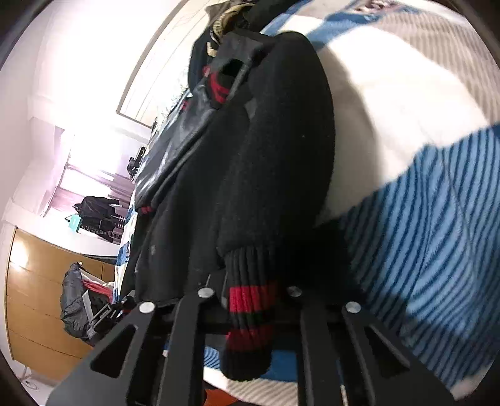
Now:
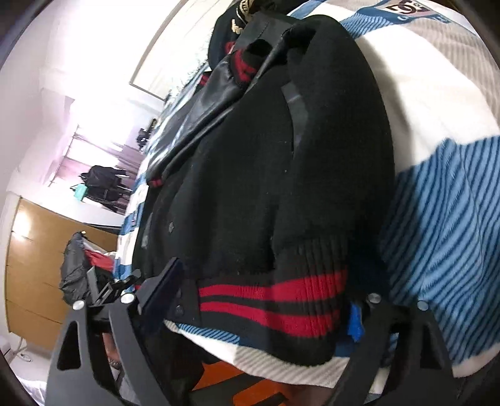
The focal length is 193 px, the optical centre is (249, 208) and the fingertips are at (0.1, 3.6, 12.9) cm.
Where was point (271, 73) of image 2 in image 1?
[239, 92]
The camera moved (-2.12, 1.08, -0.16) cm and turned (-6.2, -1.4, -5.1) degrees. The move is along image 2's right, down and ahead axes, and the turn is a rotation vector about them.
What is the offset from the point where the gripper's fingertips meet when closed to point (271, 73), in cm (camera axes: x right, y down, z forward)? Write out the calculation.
Match in image 1: (239, 92)
Lens distortion: too large to triangulate
Estimated depth ≈ 22.1 cm
Right of the camera ≈ 3.1 cm
Down from the camera ≈ -19.1 cm
Offset = (right, down, depth) - fingertips = (3.1, -19.1, 22.1) - (0.1, 3.6, 12.9) = (3.0, -22.7, 9.2) cm
Between the fingers? no
